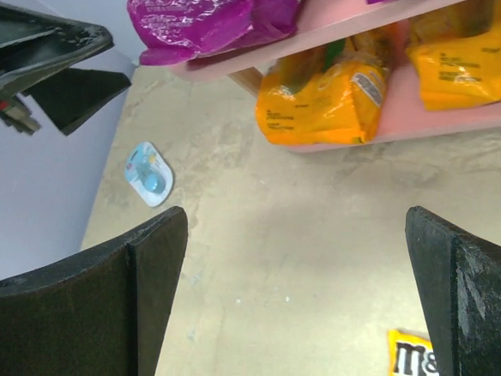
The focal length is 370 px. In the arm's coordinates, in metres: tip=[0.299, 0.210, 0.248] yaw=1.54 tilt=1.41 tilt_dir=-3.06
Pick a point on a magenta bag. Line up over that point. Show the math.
Magenta bag: at (208, 9)
Going straight down, the gripper lands at: (448, 296)
Offset right in the image ≈ -0.066 m
Offset up in the image ≈ 0.159 m
Image right, in the arm's axes = (cos(yaw), sin(yaw)) = (cos(1.54), sin(1.54)) = (0.031, 1.000)
Image up, in the arm's axes = (-sin(yaw), cos(yaw)) = (-1.000, 0.031)
Move = offset right × image right + offset up × image up = -0.066 × (0.031, 1.000) + 0.159 × (-1.000, 0.031) = (-0.161, -0.061) m
New position = tip + move = (0.299, 0.210) + (-0.161, -0.061) = (0.138, 0.149) m
Distance to move = √((-0.161)² + (-0.061)²) = 0.172 m
Lined up before the move (within 0.02 m)? 0.172 ≥ 0.02, so no
